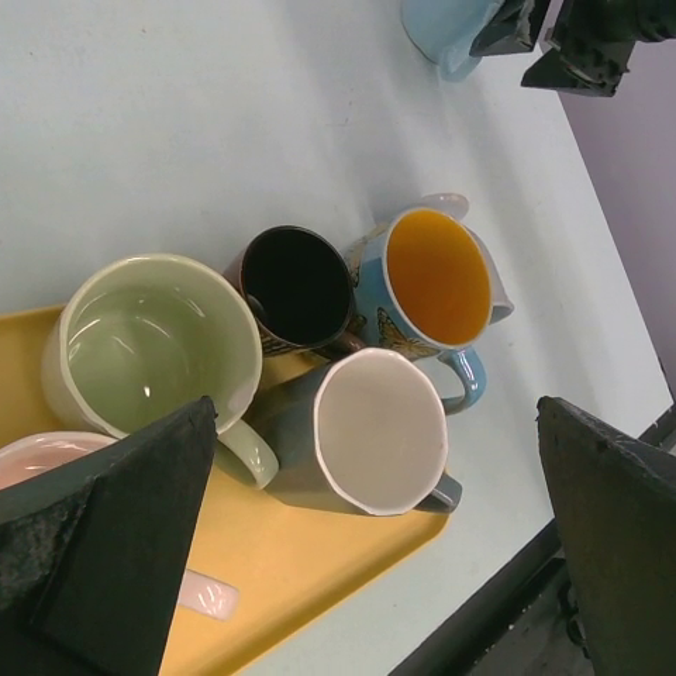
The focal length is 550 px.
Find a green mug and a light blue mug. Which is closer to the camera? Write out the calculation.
Green mug: pixel (155, 334), depth ≈ 31.4 cm
Light blue mug: pixel (442, 28), depth ≈ 51.3 cm
Depths: 31.4 < 51.3
Answer: green mug
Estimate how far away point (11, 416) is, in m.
0.272
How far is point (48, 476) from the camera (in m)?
0.094
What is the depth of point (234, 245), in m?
0.370
